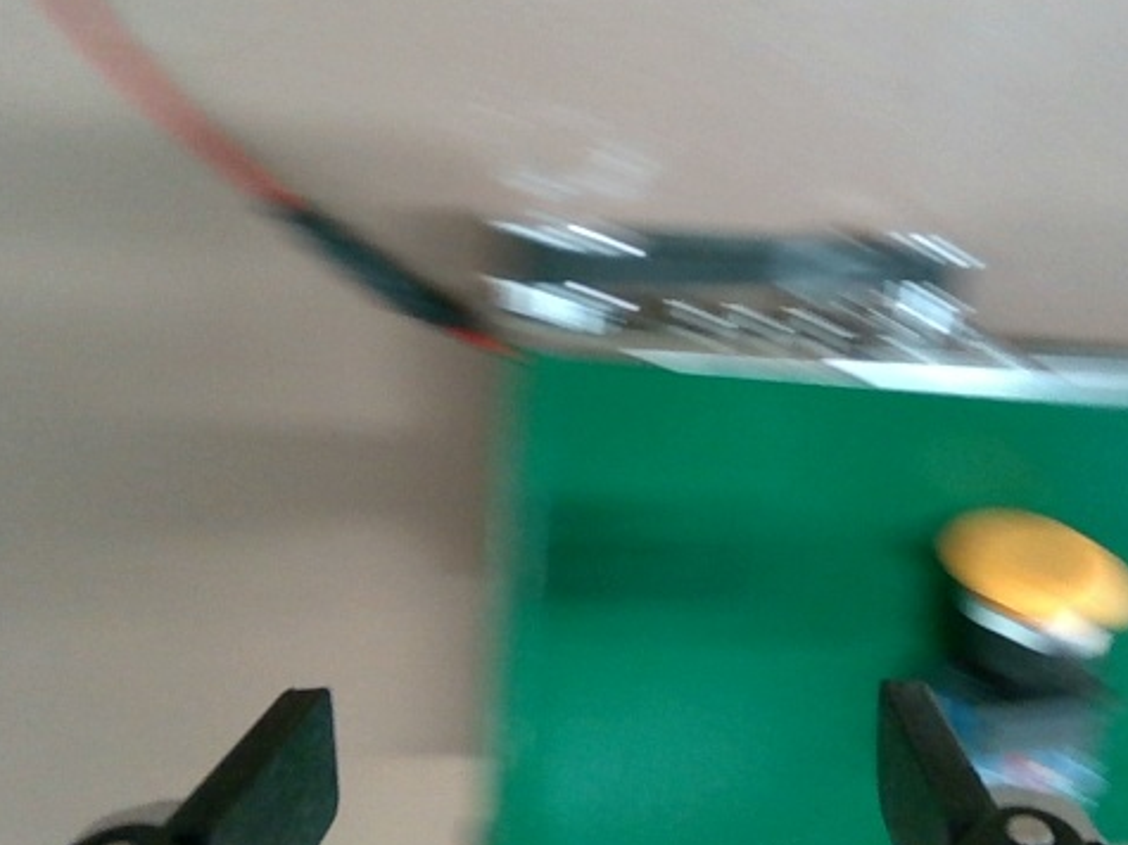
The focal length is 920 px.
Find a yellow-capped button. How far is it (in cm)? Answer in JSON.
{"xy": [1024, 561], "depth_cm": 23.3}
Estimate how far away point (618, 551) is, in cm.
22.5
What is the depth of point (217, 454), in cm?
27.1
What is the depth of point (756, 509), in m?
0.226
